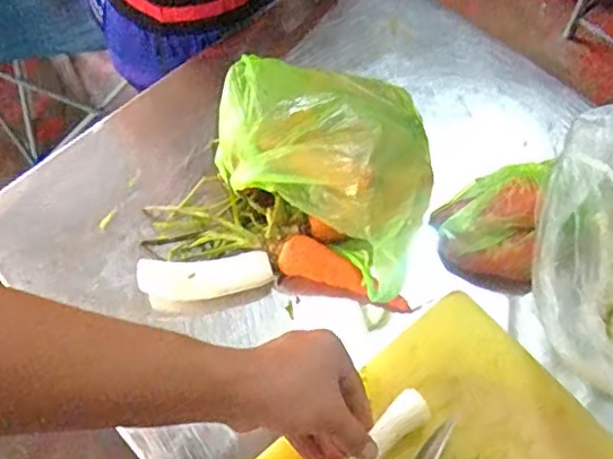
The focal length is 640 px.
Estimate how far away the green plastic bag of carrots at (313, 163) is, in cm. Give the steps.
Edges: (374, 79), (374, 303)
Actual span ≈ 22.1 cm
Span in pixels = 303 - 79 = 224 px
Depth = focal length * actual span / span in pixels = 640 * 22.1 / 224 = 63.1 cm
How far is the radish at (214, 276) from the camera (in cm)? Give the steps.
Edges: (136, 282), (273, 272)
Actual span ≈ 13.1 cm
Span in pixels = sqrt((273 - 136)^2 + (282 - 272)^2) = 137 px
Depth = focal length * actual span / span in pixels = 640 * 13.1 / 137 = 61.2 cm
